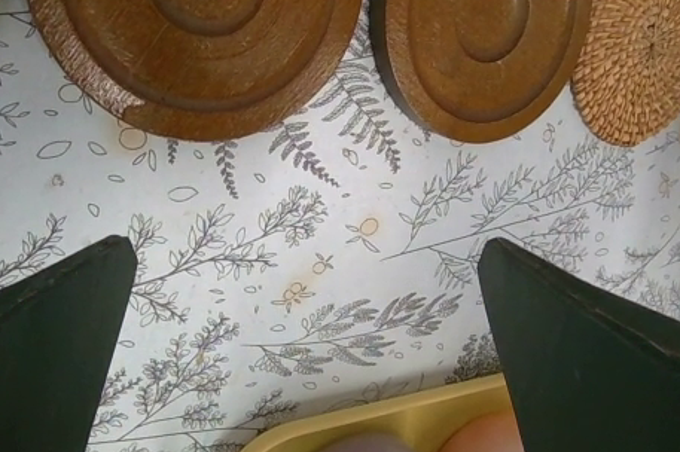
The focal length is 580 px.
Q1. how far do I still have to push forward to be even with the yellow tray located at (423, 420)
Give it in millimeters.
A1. 11 mm

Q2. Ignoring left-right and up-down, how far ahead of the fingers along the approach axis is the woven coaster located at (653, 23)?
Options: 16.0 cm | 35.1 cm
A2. 16.0 cm

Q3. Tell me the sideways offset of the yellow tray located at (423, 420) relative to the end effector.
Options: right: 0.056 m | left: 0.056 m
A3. right: 0.056 m

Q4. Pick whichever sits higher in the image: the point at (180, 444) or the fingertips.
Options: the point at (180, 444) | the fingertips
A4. the fingertips

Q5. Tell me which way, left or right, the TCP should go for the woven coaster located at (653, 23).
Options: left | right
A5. right

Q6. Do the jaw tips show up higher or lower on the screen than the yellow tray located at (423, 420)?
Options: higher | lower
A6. higher

